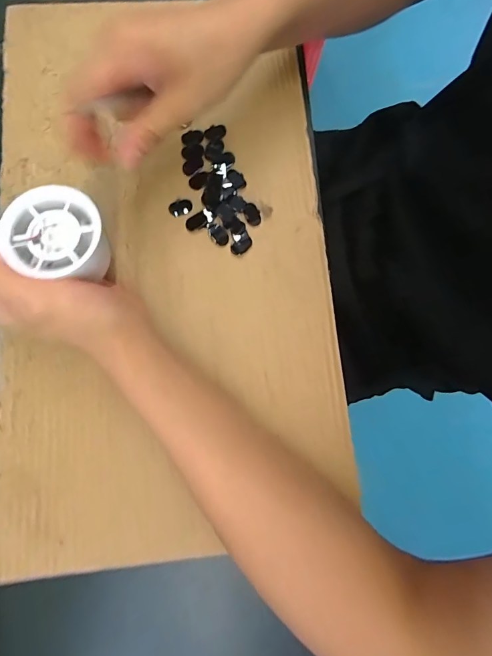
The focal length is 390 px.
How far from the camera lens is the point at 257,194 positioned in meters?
0.314

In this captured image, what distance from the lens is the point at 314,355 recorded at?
0.315 metres

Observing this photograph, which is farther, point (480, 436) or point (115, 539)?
point (480, 436)

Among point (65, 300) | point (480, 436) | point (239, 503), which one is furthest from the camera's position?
point (480, 436)

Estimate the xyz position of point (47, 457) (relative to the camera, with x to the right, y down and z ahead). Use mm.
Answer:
(-146, 88, 296)

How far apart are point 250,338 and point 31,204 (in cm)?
18.1

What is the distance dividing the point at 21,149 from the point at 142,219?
0.122 meters

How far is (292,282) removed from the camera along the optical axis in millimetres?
313

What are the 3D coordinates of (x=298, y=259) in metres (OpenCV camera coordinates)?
(0.042, -0.061, 0.316)

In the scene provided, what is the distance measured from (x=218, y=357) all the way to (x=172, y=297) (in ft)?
0.194

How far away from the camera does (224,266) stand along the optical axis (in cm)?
31.2

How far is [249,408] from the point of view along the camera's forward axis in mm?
304

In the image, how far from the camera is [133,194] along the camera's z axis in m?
0.301

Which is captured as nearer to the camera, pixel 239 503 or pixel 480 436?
pixel 239 503

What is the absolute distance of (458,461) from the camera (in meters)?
0.380

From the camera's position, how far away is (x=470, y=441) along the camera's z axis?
0.391 metres

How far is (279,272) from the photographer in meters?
0.314

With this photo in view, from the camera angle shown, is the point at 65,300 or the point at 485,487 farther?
the point at 485,487

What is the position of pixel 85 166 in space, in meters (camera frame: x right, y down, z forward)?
(-0.140, -0.143, 0.303)

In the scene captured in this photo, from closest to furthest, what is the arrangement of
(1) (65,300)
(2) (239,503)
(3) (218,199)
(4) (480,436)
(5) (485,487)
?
(1) (65,300) → (2) (239,503) → (3) (218,199) → (5) (485,487) → (4) (480,436)

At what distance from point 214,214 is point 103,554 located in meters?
0.257

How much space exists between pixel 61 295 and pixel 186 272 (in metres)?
0.116

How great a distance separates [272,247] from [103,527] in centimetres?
23.8
